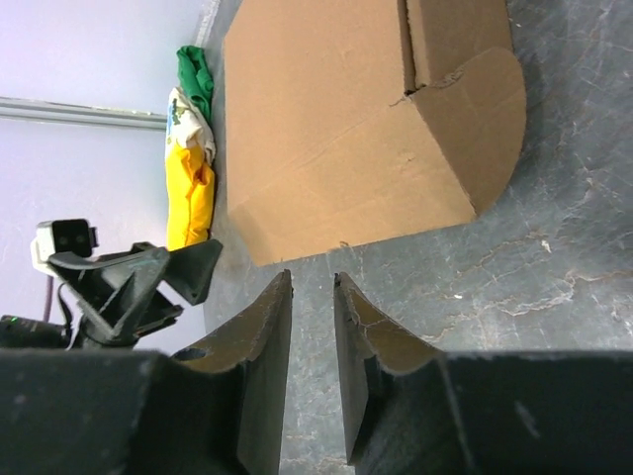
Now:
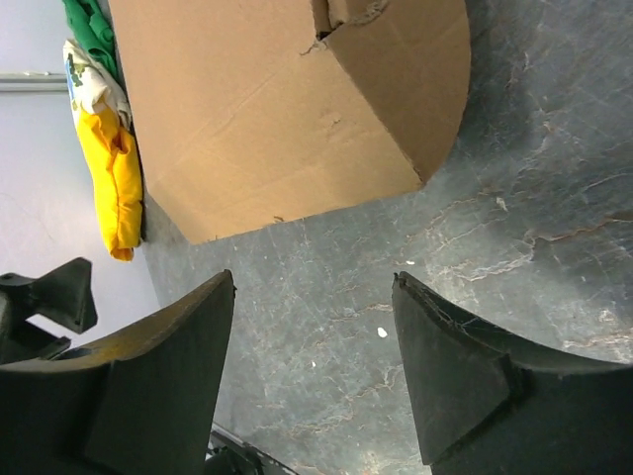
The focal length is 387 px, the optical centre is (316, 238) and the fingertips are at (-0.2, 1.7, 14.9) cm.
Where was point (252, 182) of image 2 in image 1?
[327, 209]
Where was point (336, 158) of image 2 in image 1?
[405, 191]
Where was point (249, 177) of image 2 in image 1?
[325, 204]
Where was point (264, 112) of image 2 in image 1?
[350, 149]
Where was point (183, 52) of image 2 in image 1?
[285, 100]
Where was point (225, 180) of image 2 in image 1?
[302, 206]
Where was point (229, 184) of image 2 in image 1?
[306, 210]
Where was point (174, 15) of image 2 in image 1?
[283, 71]
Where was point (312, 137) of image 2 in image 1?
[387, 171]
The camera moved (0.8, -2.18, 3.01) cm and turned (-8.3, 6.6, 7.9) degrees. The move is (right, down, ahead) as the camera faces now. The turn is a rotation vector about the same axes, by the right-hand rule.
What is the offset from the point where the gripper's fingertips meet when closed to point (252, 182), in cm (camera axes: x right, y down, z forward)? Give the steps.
Match in image 1: (327, 209)
Lens distortion: small
Without the rotation = (327, 209) rotated by (8.3, -6.6, -7.9) degrees = (274, 153)
Parallax in y = 153 - 182 = -29 px
Pixels from centre = 153 - 238 = -85 px
Depth = (focal length * move down - pixels from centre * move ahead) / parallax = (387 * (-2.18) - (-85) * 3.01) / (-29) = (-843.66 - (-255.85)) / (-29) = -587.81 / (-29) = 20.3 cm
Right of the camera = (x - centre x) * depth / focal length = (252 - 316) * 20.3 / 387 = -3.4 cm
Down from the camera = (y - centre y) * depth / focal length = (182 - 238) * 20.3 / 387 = -2.9 cm
From the fingertips = (right, down, depth) - fingertips = (-3.4, -2.9, 20.3) - (-0.2, 1.7, 14.9) = (-3.2, -4.6, 5.4) cm
Would closing now pinch that exact spot? no
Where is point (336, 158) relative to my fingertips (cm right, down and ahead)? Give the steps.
Match in image 1: (405, 191)
Lens distortion: small
Without the rotation = (405, 191) rotated by (8.3, -6.6, -7.9) degrees = (350, 125)
Parallax in y = 125 - 158 = -33 px
Pixels from centre = 125 - 238 = -113 px
Depth = (focal length * move down - pixels from centre * move ahead) / parallax = (387 * (-2.18) - (-113) * 3.01) / (-33) = (-843.66 - (-340.13)) / (-33) = -503.53 / (-33) = 15.3 cm
Right of the camera = (x - centre x) * depth / focal length = (336 - 316) * 15.3 / 387 = 0.8 cm
Down from the camera = (y - centre y) * depth / focal length = (158 - 238) * 15.3 / 387 = -3.2 cm
From the fingertips = (right, down, depth) - fingertips = (0.8, -3.2, 15.3) - (-0.2, 1.7, 14.9) = (1.0, -4.9, 0.4) cm
Would closing now pinch that exact spot? no
